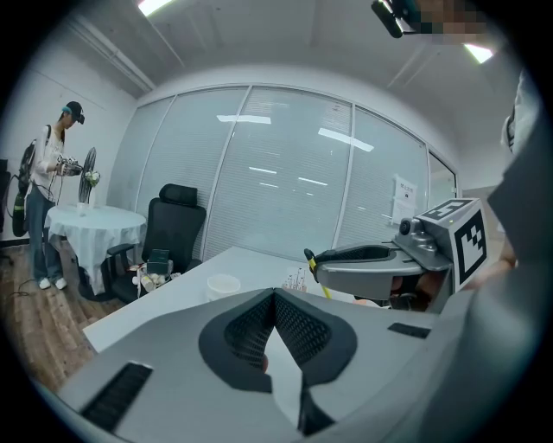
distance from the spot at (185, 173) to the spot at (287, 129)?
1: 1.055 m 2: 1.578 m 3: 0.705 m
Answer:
1
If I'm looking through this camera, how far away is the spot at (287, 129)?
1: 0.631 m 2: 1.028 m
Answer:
2
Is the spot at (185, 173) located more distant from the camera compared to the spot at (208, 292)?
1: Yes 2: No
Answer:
1
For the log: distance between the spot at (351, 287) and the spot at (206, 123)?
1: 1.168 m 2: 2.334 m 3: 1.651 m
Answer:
3
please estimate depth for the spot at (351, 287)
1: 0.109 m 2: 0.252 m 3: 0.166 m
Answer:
1
